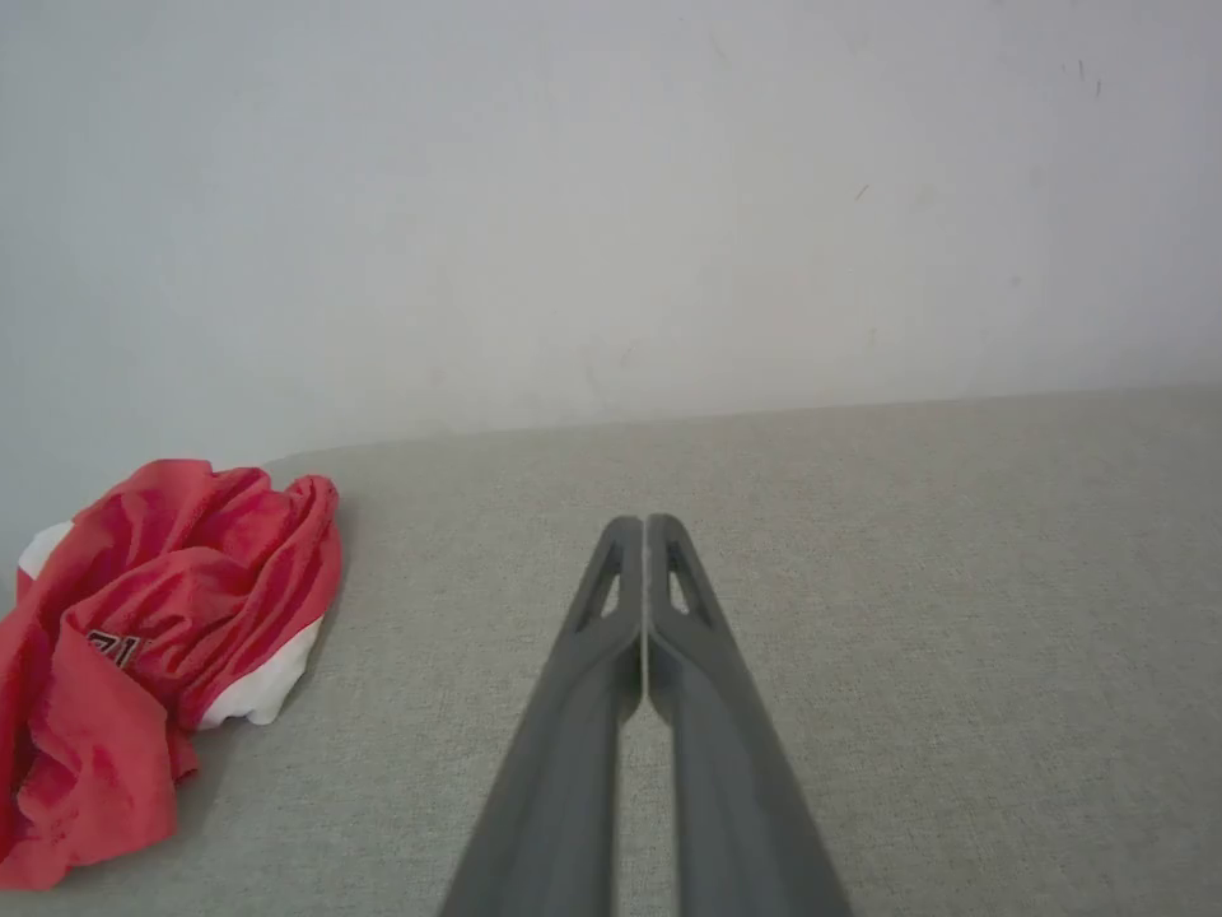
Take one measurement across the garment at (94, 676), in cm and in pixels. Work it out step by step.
Actual size ~ 9.2 cm
Edges: (15, 606), (195, 765)
Size in pixels = sqrt((195 - 15)**2 + (765 - 606)**2) = 240 px
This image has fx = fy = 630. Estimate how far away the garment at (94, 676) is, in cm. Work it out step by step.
Distance from the camera = focal length * actual size / size in pixels = 630 * 9.2 / 240 = 24.1 cm
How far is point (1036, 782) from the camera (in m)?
0.210
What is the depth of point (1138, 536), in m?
0.305
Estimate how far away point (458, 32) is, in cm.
43.6
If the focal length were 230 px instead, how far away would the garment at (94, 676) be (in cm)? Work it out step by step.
Distance from the camera = focal length * actual size / size in pixels = 230 * 9.2 / 240 = 8.8 cm
